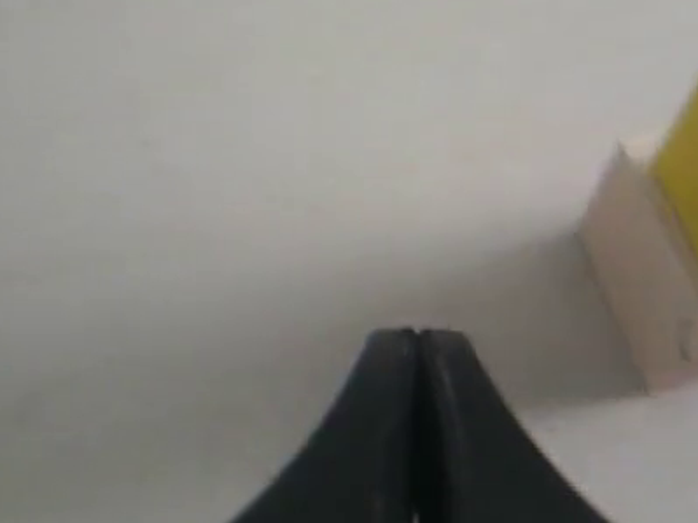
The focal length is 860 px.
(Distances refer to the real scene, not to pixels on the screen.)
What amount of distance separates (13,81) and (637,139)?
29.9 cm

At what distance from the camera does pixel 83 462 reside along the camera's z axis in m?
0.36

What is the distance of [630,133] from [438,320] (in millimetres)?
142

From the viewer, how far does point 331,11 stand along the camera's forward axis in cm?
45.1

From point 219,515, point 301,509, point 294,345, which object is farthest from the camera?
point 294,345

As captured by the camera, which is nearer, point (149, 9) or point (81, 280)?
point (81, 280)

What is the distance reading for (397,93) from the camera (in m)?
0.43

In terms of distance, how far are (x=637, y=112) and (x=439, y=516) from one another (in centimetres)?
38.3

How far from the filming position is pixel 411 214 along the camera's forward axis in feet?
1.34

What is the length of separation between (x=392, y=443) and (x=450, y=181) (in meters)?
0.33

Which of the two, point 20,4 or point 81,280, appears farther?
point 20,4

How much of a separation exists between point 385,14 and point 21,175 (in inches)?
7.75

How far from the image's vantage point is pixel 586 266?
398mm

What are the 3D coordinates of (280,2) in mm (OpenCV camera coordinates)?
(-37, -138, 453)

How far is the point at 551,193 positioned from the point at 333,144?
0.360 feet

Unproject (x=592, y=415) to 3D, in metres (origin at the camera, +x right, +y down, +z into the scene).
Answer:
(0.104, 0.066, 0.373)

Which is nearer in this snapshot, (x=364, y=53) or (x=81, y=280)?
(x=81, y=280)

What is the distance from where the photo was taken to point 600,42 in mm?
446

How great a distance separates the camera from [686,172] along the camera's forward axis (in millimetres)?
301

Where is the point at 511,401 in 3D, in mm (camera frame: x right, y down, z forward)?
(70, 60, 375)

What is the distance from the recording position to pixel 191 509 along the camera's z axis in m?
0.36

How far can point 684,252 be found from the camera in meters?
0.31

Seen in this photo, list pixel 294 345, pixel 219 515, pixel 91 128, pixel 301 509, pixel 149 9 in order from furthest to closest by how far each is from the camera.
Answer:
pixel 149 9 → pixel 91 128 → pixel 294 345 → pixel 219 515 → pixel 301 509
